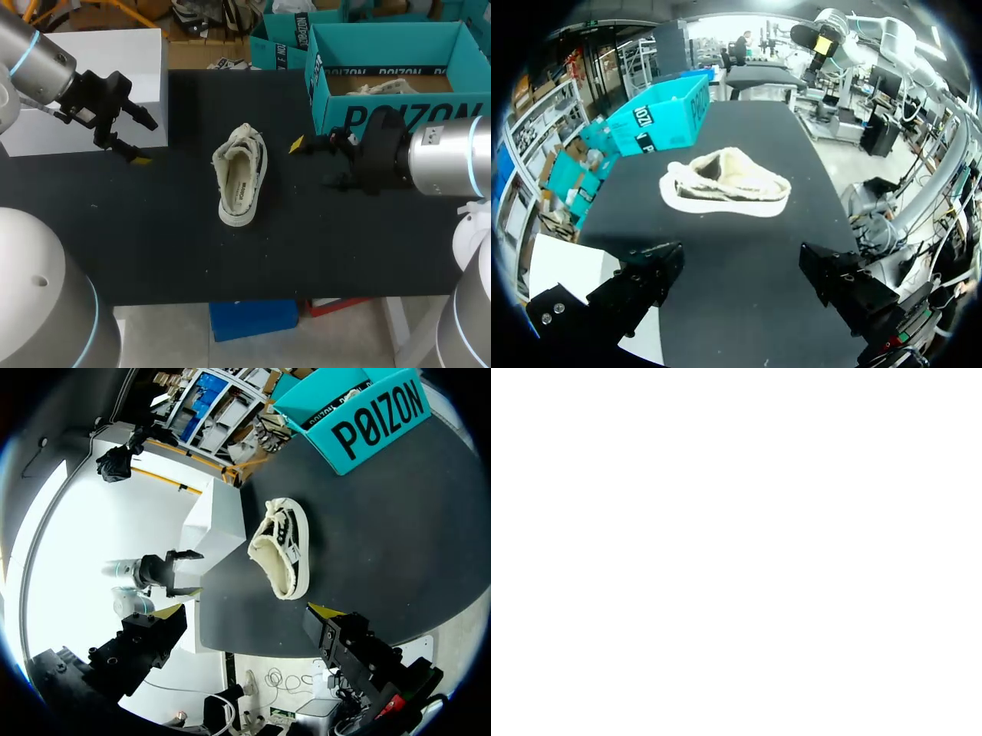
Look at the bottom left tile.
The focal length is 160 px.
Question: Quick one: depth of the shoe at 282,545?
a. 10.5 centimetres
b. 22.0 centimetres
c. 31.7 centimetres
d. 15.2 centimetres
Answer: c

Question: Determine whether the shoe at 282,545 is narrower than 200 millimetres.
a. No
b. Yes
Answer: b

